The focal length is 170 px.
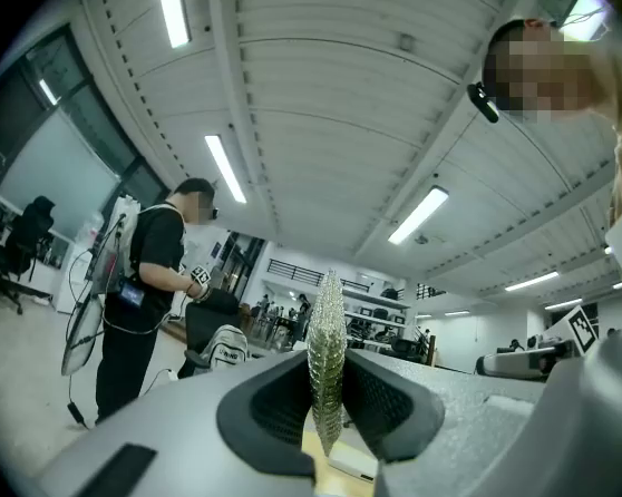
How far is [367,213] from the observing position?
2.903 metres

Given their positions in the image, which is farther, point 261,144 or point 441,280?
point 441,280

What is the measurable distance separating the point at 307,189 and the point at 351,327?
2.804 metres

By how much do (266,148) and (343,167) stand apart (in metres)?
1.136

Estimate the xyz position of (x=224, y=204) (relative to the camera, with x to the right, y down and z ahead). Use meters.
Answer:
(-2.190, -1.137, 4.118)

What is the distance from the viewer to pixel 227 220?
4.605 metres

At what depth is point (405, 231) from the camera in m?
2.356

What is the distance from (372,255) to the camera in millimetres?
4172

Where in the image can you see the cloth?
(326, 356)

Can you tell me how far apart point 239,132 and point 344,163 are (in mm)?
1415

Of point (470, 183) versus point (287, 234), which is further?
point (287, 234)

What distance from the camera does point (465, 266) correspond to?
303.5cm

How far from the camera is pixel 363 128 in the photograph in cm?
166.7

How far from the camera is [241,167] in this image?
2808 mm

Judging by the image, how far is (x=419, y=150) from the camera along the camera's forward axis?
161.1 cm

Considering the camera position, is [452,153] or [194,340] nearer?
[194,340]

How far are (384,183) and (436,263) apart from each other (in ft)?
8.956

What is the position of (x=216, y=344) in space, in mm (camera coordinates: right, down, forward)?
(-635, 613, 948)
